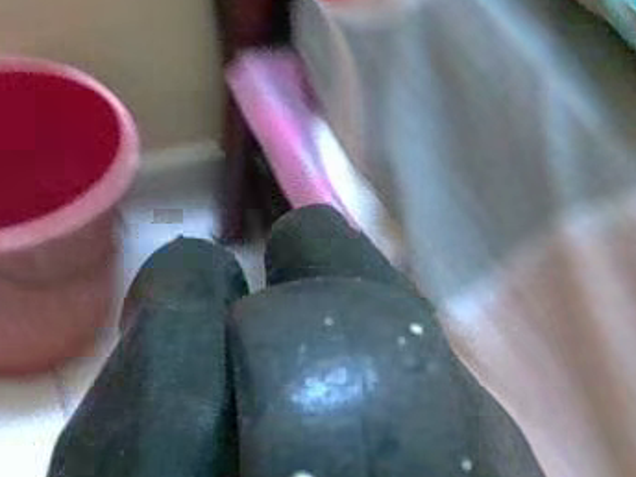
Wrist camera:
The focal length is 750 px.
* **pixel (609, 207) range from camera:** 15.9 inches
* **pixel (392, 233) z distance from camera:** 23.1 inches
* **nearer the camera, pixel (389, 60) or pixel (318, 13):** Pixel (389, 60)
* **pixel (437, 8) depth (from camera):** 19.4 inches
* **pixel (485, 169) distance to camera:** 19.0 inches
